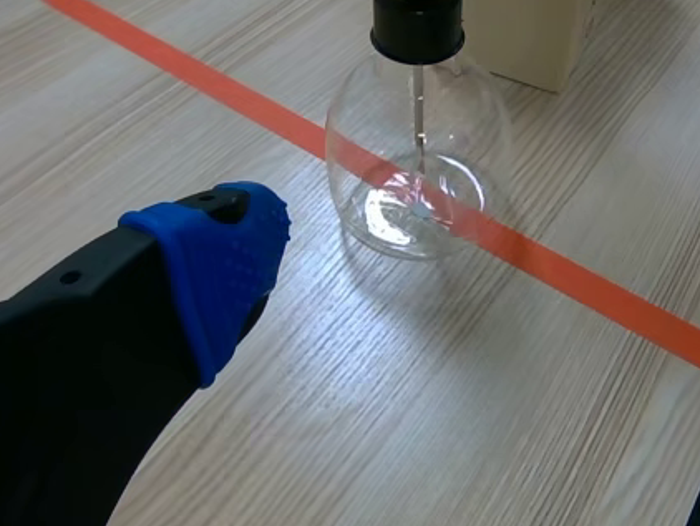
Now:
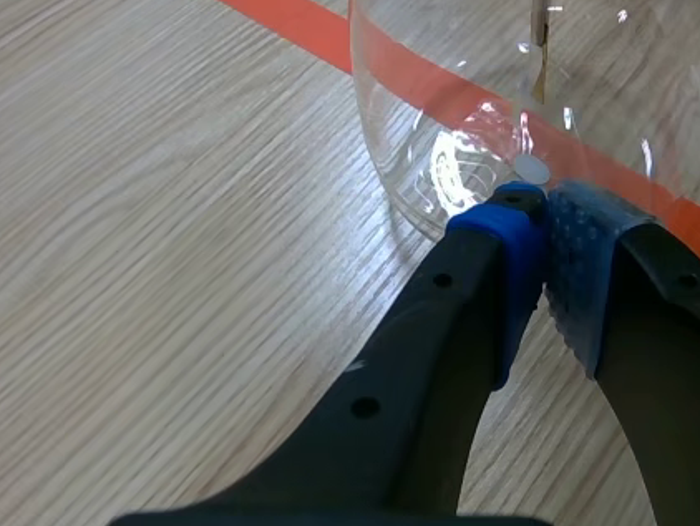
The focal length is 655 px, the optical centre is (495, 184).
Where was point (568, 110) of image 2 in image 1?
[443, 177]
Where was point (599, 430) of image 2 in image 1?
[449, 336]
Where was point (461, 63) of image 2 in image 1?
[382, 152]
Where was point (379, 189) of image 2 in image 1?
[337, 221]
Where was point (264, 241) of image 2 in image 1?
hidden
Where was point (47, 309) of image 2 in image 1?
hidden
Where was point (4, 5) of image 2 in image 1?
[97, 112]
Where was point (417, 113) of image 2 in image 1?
[358, 179]
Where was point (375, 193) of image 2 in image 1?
[335, 223]
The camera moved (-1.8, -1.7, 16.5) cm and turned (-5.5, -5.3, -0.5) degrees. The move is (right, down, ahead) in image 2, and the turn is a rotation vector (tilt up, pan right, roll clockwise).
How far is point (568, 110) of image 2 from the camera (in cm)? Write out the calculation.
In image 1: (443, 177)
Lens distortion: small
Corrected for the turn = (443, 177) rotated by (5.5, 5.3, 0.5) degrees = (504, 114)
Parallax in x = 504 - 568 = -64 px
Pixels from centre = 504 - 495 = 9 px
Depth = (focal length * move right - pixels from centre * move ahead) / parallax = (655 * (-1.8) - 9 * 16.5) / (-64) = (-1179 - 148.5) / (-64) = -1327.5 / (-64) = 20.7 cm
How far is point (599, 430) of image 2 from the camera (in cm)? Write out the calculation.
In image 1: (449, 336)
Lens distortion: small
Corrected for the turn = (449, 336) rotated by (5.5, 5.3, 0.5) degrees = (509, 271)
Parallax in y = 271 - 430 = -159 px
Pixels from centre = 271 - 184 = 87 px
Depth = (focal length * move down - pixels from centre * move ahead) / parallax = (655 * (-1.7) - 87 * 16.5) / (-159) = (-1113.5 - 1435.5) / (-159) = -2549 / (-159) = 16.0 cm
